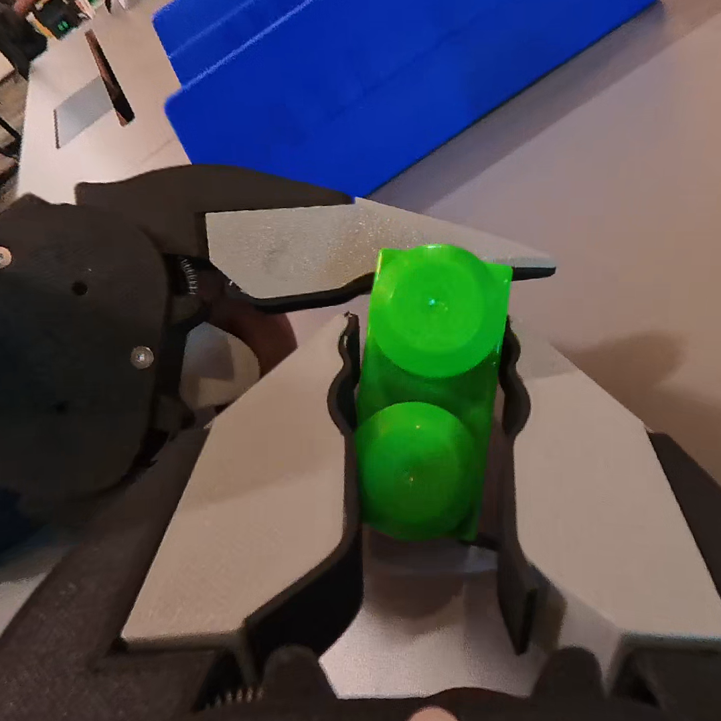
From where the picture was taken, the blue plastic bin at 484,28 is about 28.3 cm away.
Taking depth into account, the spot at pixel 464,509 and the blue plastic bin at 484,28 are 27.6 cm apart.
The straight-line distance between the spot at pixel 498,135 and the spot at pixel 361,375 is 23.7 cm.
